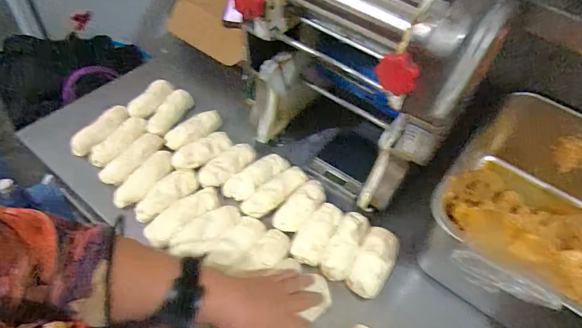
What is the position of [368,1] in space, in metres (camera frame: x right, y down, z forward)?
(0.091, -0.192, 0.475)

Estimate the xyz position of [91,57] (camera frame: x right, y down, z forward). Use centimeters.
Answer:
(-56.0, -29.9, 112.1)

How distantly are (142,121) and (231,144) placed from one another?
0.17 m

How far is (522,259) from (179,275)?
0.40 meters

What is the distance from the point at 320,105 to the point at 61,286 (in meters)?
0.52

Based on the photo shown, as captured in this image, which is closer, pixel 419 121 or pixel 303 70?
pixel 419 121

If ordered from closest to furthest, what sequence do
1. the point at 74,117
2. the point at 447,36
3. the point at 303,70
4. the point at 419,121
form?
the point at 447,36, the point at 419,121, the point at 303,70, the point at 74,117

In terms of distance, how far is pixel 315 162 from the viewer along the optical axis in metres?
0.71

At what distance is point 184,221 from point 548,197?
634 millimetres

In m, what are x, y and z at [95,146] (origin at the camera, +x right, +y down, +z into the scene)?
(-0.334, -0.030, 0.684)

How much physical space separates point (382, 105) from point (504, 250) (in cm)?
29.3

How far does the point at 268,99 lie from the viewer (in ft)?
2.12

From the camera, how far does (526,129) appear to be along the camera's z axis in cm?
69.7

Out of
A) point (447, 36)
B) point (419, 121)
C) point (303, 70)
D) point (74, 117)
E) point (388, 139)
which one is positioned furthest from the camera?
point (74, 117)

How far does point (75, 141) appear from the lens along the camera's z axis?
69.7cm

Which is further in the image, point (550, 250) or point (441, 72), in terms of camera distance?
point (550, 250)

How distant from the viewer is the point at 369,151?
0.77 metres

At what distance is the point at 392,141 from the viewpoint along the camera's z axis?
1.762 feet

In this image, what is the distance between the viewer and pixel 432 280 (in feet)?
2.02

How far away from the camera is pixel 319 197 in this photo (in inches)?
25.65

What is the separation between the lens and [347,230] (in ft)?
1.99

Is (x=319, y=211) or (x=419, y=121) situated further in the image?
(x=319, y=211)

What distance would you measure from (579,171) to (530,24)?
27.8 centimetres
